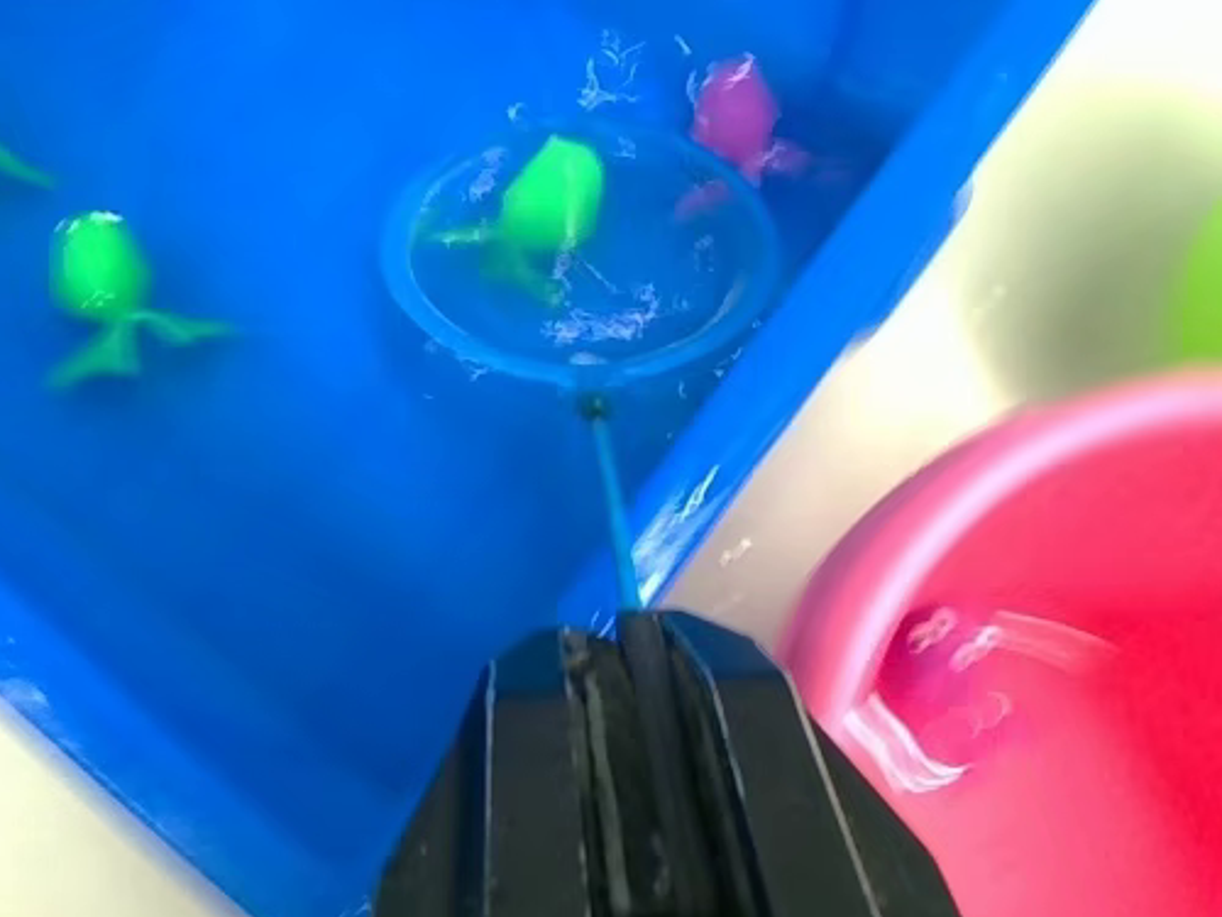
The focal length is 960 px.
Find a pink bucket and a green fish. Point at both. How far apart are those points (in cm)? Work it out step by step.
Pink bucket: pixel (1096, 800), depth: about 18.2 cm
Green fish: pixel (551, 187), depth: about 19.4 cm
Offset across the image: about 16.1 cm
Depth offset = 19.4 - 18.2 = 1.2 cm
Distance = sqrt(offset across the image^2 + depth offset^2) = sqrt(16.1^2 + 1.2^2) = 16.1 cm
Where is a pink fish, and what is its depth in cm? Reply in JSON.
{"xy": [736, 101], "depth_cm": 20.7}
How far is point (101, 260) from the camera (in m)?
0.196
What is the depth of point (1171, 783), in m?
0.180
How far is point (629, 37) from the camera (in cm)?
21.7
